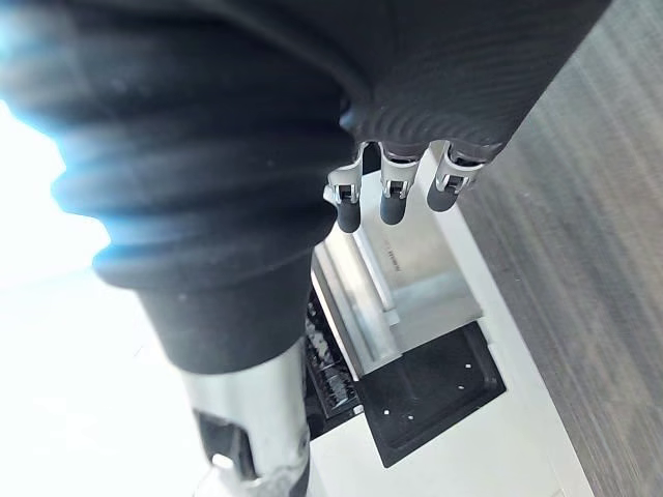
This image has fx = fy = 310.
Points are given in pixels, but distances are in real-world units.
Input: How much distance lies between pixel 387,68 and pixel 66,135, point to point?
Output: ~0.062 metres
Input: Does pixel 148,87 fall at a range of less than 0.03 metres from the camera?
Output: no
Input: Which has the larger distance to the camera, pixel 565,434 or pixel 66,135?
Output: pixel 565,434
